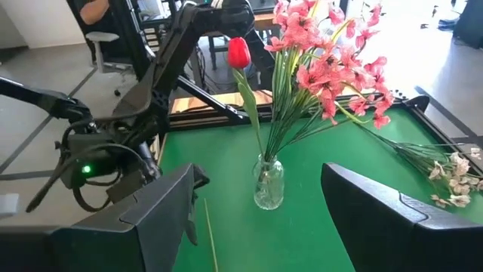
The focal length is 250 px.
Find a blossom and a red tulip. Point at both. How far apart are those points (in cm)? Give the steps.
Blossom: pixel (460, 200), depth ≈ 46.4 cm
Red tulip: pixel (238, 52), depth ≈ 37.3 cm
Difference in the image plane ≈ 49.0 cm
Depth difference = 46.4 − 37.3 = 9.1 cm
Total distance = √(difference in the image plane² + depth difference²) = √(49.0² + 9.1²) = 49.8 cm
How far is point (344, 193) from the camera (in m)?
0.089
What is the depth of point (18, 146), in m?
2.130
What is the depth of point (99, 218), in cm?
6.0
